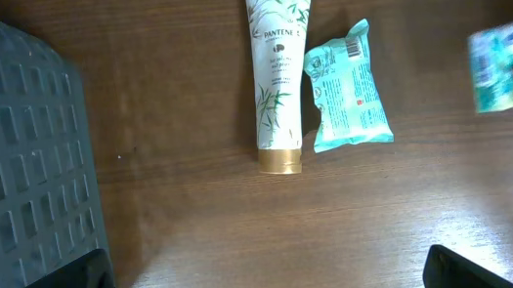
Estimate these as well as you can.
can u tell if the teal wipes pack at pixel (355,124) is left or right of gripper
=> right
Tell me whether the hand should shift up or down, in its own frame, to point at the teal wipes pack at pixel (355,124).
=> down
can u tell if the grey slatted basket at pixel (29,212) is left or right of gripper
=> left
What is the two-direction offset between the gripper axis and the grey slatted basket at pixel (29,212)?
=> left: 18.6 cm; down: 7.6 cm
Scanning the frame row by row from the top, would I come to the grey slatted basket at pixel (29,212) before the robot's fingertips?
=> yes
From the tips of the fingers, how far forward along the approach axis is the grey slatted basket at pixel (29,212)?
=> 12.7 cm
